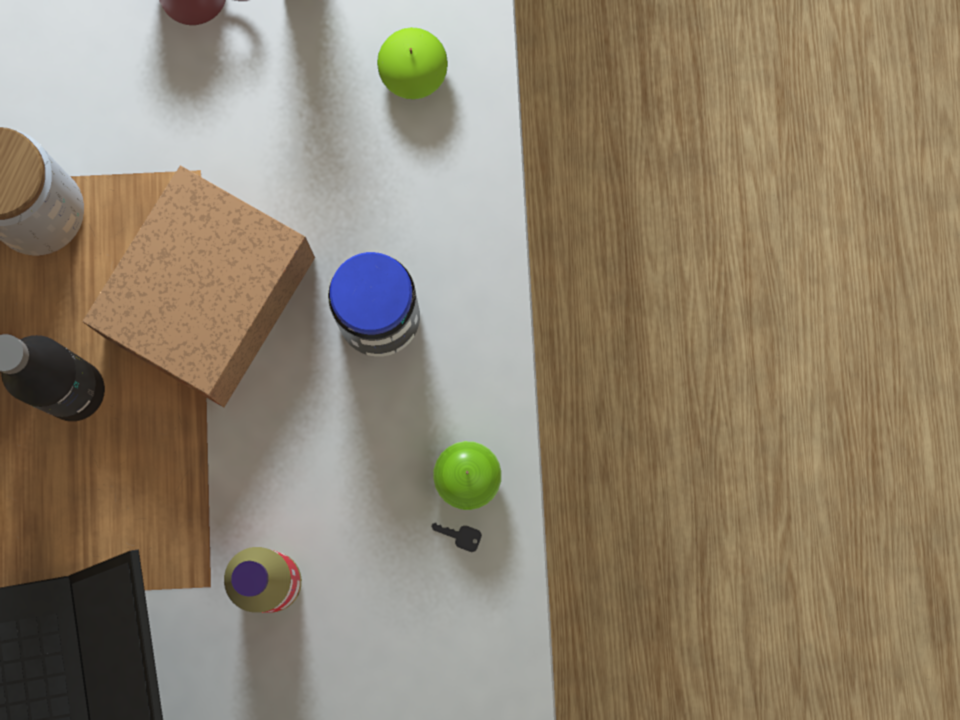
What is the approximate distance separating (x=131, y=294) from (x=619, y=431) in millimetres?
1133

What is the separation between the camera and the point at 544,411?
249.9 cm

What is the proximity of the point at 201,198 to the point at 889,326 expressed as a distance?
133.3cm

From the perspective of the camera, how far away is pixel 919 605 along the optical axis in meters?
2.456

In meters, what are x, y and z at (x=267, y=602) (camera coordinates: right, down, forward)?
(-0.184, 0.209, 1.438)

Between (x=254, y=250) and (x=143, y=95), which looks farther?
(x=143, y=95)

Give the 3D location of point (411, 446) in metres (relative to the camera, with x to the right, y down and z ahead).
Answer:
(-0.065, 0.082, 1.575)

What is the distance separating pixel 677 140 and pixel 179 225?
1.217 meters

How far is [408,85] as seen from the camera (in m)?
1.576

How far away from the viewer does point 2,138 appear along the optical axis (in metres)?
1.467

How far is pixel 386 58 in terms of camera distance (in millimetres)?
1575

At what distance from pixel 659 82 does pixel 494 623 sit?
49.49 inches

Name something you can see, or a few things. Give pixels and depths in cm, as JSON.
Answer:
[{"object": "jar", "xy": [374, 303], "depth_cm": 146.6}, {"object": "bottle", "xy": [262, 580], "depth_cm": 140.5}]

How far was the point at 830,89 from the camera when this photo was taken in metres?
2.575

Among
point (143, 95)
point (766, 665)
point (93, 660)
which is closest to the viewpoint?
point (93, 660)

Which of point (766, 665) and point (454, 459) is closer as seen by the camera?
point (454, 459)

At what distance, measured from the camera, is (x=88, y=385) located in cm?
151.7

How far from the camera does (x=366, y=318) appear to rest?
146.4 cm
